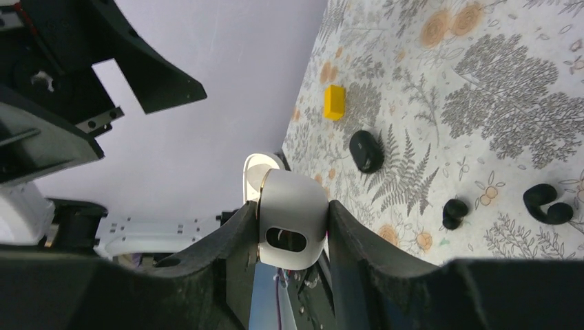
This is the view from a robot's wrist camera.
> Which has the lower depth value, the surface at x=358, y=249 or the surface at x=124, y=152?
surface at x=358, y=249
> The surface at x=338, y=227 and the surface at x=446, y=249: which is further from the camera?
surface at x=446, y=249
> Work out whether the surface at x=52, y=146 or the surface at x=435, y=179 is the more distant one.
surface at x=435, y=179
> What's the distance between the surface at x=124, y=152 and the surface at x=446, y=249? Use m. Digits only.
0.75
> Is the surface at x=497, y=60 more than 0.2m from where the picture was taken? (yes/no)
Yes.
